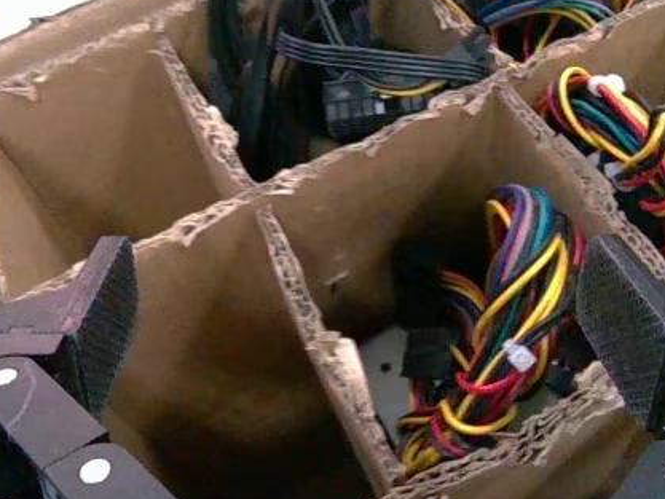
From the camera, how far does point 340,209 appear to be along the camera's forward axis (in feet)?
0.717

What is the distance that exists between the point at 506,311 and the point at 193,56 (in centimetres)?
15.6

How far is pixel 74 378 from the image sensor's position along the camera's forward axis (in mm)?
111

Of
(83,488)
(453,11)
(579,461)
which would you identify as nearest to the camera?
(83,488)

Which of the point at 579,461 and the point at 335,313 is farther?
the point at 335,313

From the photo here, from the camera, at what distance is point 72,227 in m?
0.297

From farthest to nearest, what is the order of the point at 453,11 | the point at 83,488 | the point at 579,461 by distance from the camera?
1. the point at 453,11
2. the point at 579,461
3. the point at 83,488

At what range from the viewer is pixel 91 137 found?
0.270 meters

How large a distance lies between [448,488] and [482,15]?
17.0cm

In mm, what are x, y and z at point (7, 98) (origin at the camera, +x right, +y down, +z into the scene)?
(-117, -54, 243)

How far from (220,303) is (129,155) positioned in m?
0.095

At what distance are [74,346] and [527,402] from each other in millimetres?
111

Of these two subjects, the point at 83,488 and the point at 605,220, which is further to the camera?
the point at 605,220

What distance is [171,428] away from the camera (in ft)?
0.891

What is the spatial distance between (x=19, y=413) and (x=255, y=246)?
0.406ft

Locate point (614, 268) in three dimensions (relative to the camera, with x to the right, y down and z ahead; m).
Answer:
(0.053, 0.003, 0.132)

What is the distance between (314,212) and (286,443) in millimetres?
137

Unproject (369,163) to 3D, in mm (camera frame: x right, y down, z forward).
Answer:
(11, -26, 209)

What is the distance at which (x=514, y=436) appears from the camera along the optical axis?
16.0cm

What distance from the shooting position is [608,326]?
0.134 meters

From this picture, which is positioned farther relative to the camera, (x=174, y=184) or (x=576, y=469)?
(x=174, y=184)

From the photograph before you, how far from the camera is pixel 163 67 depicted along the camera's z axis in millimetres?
259

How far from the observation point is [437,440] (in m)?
0.171
